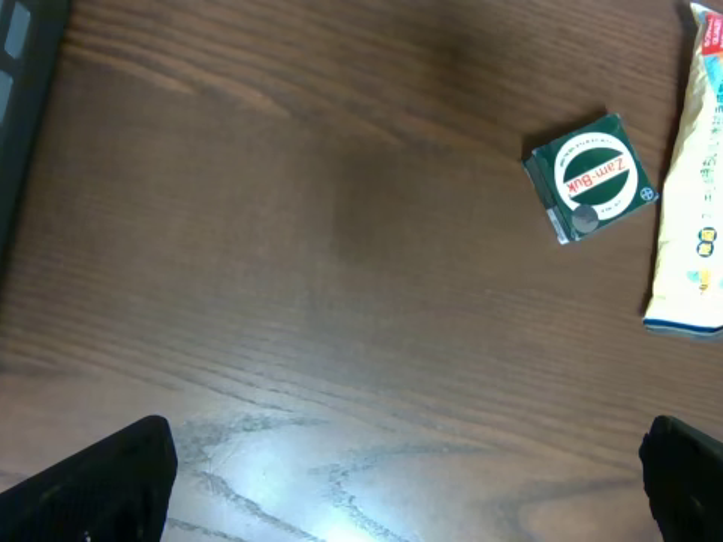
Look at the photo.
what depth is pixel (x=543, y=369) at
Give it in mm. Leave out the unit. 310
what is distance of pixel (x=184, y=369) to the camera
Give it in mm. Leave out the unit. 301
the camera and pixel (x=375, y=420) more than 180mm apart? yes
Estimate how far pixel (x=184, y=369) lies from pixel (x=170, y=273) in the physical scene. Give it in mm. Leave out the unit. 58
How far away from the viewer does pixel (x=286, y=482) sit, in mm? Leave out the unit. 299
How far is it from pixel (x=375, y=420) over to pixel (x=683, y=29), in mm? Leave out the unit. 347
